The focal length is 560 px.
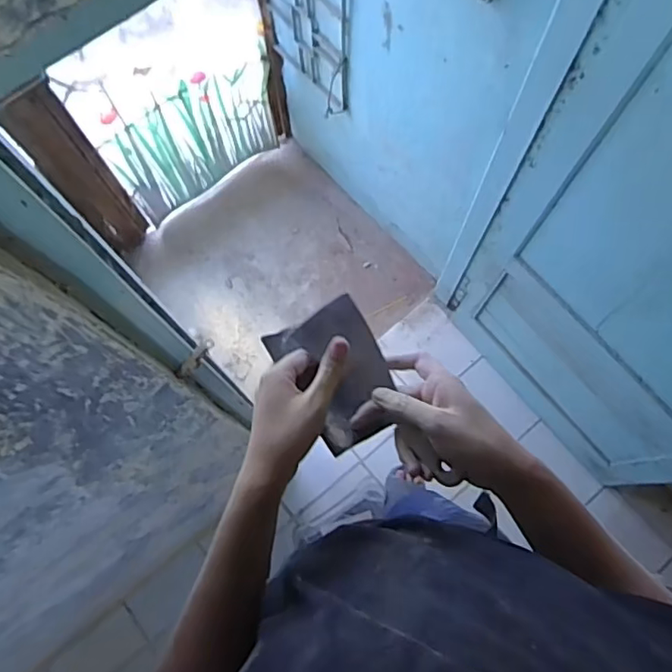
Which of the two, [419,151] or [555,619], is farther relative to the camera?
[419,151]

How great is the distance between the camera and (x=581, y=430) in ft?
5.882

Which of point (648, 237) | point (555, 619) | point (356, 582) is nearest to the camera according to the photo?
point (555, 619)

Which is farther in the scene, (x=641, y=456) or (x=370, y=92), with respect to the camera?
(x=370, y=92)

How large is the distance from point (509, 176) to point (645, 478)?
105.1 centimetres

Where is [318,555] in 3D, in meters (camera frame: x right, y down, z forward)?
(-0.016, 0.194, 0.499)

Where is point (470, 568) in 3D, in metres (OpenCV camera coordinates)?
(0.094, 0.163, 0.395)

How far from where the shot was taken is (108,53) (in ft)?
5.452

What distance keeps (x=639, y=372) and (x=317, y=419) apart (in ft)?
3.643

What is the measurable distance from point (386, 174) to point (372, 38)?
570mm

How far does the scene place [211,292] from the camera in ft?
7.966

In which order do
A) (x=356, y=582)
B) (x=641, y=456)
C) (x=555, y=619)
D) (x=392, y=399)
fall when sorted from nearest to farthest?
1. (x=555, y=619)
2. (x=356, y=582)
3. (x=392, y=399)
4. (x=641, y=456)

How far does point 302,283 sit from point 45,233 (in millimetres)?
2061

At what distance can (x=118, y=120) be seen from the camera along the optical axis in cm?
192.6

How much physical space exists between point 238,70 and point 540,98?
1.355 meters

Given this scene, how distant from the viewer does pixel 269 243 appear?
249.3 cm

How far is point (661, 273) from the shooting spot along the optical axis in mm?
1096

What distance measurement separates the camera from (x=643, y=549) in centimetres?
187.6

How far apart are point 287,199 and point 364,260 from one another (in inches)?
17.38

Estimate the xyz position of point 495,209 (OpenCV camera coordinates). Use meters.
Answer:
(0.402, -0.318, 1.421)

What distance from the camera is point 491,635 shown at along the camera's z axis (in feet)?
1.016

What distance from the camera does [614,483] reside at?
187.0 cm
